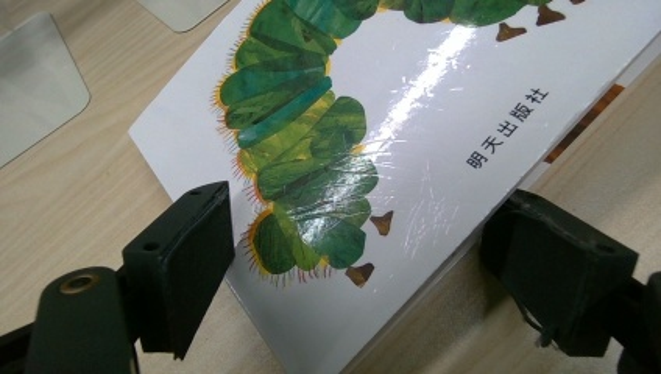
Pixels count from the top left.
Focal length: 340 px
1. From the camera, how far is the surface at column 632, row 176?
4.0 in
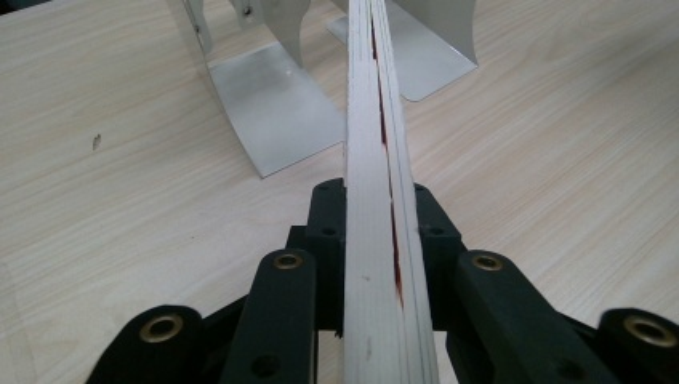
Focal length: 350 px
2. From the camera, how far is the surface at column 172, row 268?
8.9 in
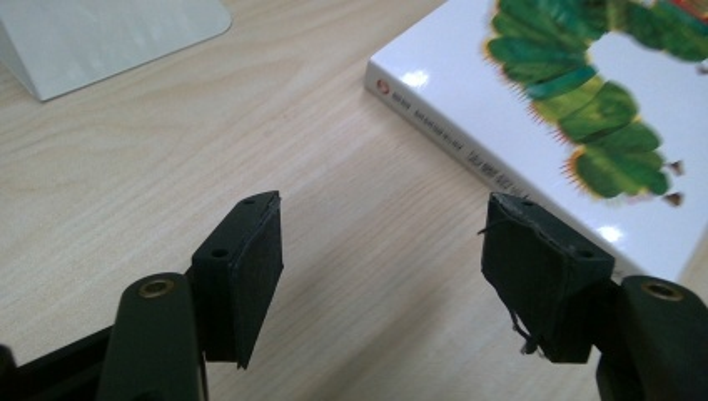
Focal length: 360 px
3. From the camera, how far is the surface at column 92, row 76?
5.7 in
